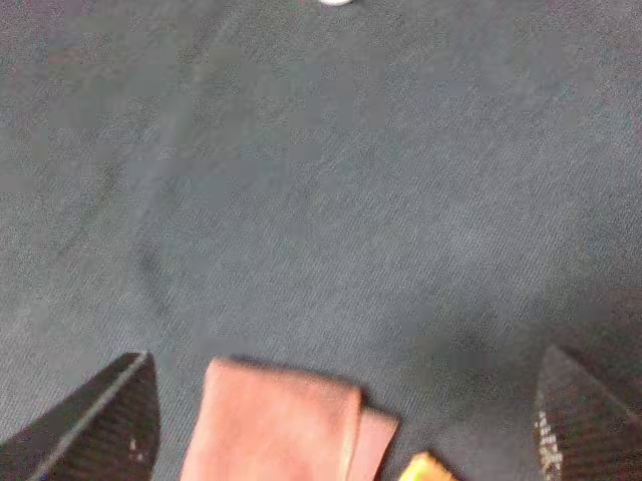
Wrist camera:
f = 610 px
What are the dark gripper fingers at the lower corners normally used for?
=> They are normally used to grasp and hold objects.
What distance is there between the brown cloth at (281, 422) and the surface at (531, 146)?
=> That's roughly 20.4 centimeters.
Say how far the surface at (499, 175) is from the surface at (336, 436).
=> Somewhere around 16.8 centimeters.
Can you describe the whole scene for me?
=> The view looks down on a dark grey, slightly wrinkled fabric-like surface that fills most of the frame. Blurry dark gripper parts show at the lower left and lower right, with a reddish-brown piece of material between them at the bottom. A small orange-yellow item pokes in at the bottom edge, and a bit of something white is cut off at the top.
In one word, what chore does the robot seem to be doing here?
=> Folding
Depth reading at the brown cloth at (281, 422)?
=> Somewhere near 30.8 centimeters.
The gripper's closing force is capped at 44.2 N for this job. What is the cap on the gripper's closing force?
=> 44.2 N
